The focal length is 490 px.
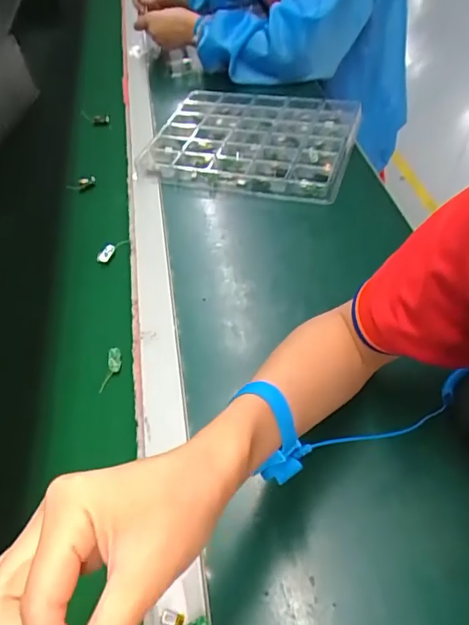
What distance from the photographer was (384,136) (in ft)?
3.456

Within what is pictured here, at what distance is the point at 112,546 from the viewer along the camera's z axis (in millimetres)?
204

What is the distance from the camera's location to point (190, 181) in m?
0.700

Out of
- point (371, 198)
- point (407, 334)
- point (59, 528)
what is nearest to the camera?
point (59, 528)

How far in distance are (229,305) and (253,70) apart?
53.3cm

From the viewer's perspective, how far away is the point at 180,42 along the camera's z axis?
1.039 metres

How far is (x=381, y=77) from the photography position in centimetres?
93.0

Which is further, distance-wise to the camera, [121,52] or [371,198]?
[121,52]

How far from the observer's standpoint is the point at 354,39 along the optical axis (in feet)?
2.844

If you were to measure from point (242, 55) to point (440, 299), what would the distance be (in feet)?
2.280

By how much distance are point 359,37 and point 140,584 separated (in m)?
0.946

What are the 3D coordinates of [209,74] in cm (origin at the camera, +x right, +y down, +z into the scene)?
(-5.1, -47.9, 98.3)

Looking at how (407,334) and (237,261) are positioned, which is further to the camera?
(237,261)

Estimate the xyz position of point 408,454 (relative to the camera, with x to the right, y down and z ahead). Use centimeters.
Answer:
(15.1, 12.3, 42.4)

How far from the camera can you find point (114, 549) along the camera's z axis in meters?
0.204

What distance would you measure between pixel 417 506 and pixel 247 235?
1.166ft

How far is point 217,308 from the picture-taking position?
0.548m

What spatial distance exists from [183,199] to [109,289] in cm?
16.7

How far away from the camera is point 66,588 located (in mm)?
189

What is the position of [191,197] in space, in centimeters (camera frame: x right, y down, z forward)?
(-6.1, -16.3, 69.1)

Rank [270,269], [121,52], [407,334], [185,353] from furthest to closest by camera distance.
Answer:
[121,52] > [270,269] > [185,353] > [407,334]

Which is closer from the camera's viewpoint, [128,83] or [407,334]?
[407,334]

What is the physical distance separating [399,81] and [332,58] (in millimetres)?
205
